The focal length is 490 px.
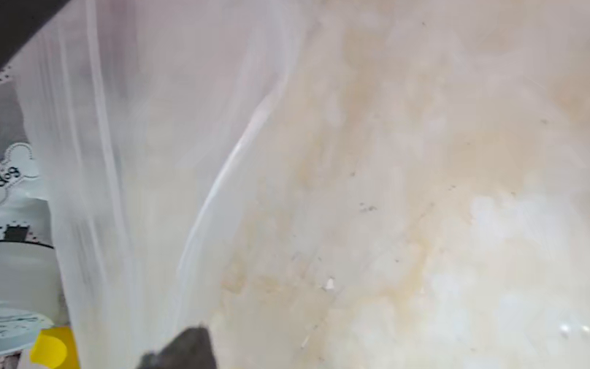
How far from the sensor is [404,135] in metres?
0.26

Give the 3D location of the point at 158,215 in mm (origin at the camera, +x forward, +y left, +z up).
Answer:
(478, 109, -20)

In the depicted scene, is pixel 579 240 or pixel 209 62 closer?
pixel 579 240

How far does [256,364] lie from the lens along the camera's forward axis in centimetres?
33.1

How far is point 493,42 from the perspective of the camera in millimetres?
215

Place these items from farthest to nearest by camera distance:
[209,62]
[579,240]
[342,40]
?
[209,62] > [342,40] > [579,240]

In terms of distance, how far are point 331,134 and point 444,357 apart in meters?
0.14

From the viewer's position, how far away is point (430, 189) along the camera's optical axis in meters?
0.24

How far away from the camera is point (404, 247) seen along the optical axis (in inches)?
9.72

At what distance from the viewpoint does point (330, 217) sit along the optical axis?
0.30m

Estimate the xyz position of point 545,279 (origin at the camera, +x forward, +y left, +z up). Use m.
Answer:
(0.185, -0.098, -0.036)

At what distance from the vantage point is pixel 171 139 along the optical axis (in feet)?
1.60

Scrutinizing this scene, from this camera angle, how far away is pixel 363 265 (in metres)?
0.27

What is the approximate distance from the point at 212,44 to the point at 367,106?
0.725 feet

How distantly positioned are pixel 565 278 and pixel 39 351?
519 mm

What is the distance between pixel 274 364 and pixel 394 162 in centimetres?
13.2

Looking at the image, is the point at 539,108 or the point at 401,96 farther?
the point at 401,96

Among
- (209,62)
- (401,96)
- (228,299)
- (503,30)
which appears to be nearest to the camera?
(503,30)

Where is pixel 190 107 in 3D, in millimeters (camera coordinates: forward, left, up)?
(470, 87, 66)

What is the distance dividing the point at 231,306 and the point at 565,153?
24.6 cm

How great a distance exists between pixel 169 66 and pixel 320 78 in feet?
0.82

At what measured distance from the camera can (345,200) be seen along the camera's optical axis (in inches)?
11.28

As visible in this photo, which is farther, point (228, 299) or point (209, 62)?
point (209, 62)
